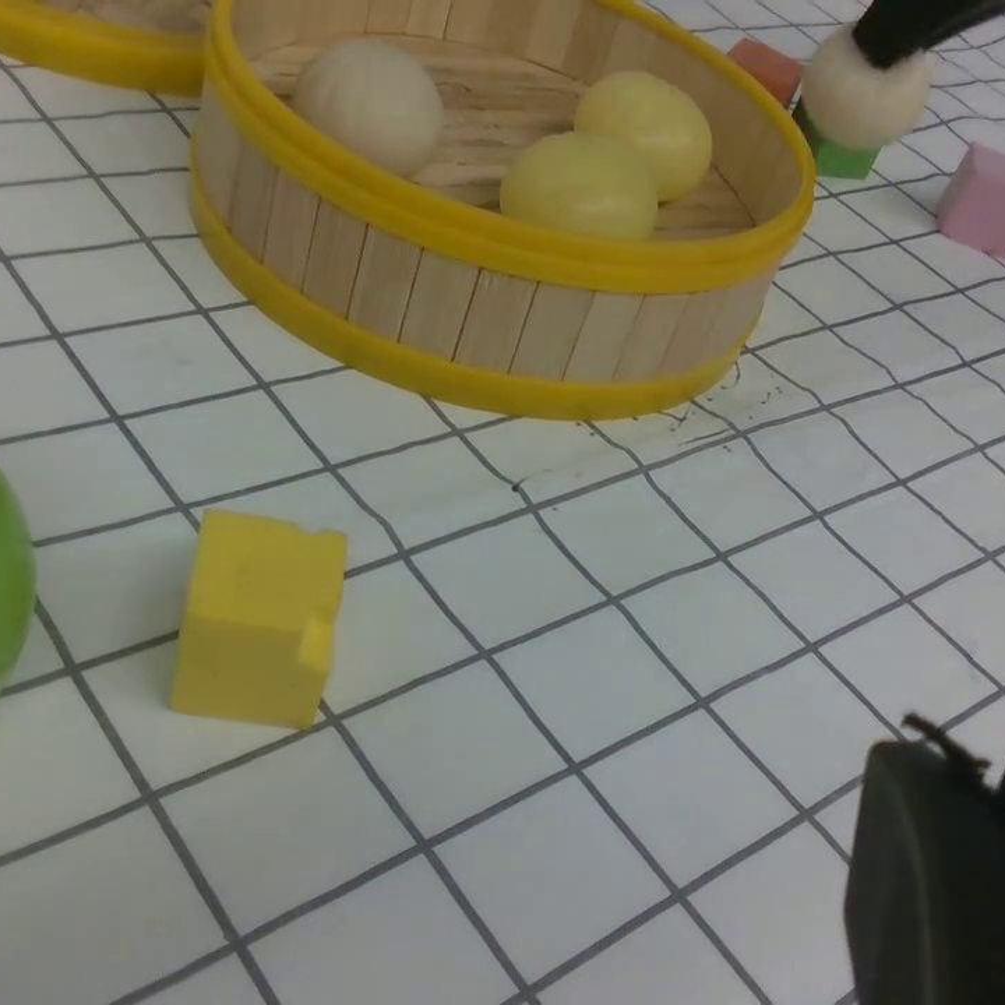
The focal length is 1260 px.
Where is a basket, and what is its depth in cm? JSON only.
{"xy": [517, 318], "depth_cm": 38.3}
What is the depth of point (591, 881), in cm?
28.2
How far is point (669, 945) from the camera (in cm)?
27.6
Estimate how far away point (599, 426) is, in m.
0.412
